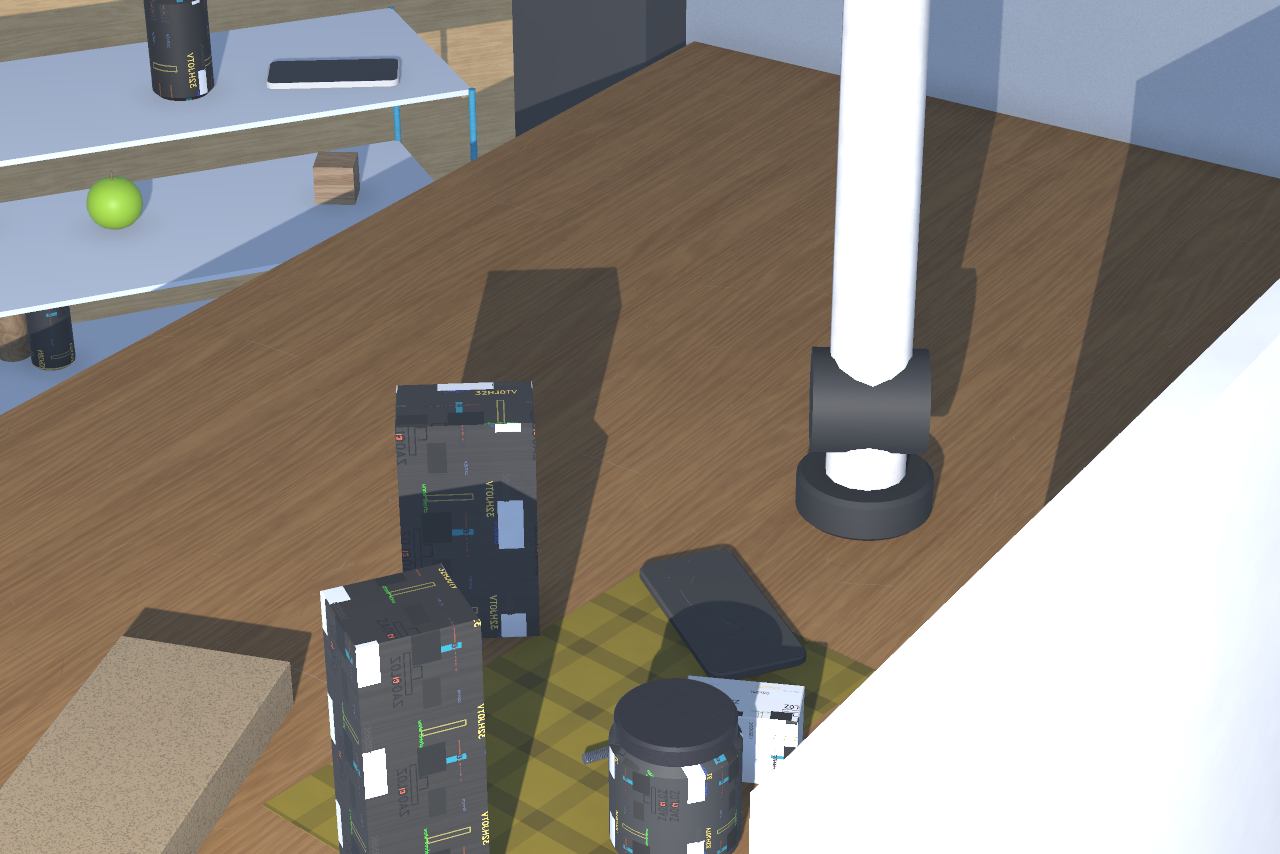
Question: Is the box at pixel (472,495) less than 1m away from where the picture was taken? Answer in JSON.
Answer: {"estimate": false}

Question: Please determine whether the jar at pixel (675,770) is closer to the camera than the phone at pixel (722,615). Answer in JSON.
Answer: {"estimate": true}

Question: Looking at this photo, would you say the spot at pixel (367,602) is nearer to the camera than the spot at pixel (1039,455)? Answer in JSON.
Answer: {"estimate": true}

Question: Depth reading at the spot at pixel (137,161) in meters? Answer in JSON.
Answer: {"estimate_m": 3.9}

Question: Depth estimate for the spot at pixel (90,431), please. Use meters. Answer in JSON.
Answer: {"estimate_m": 2.1}

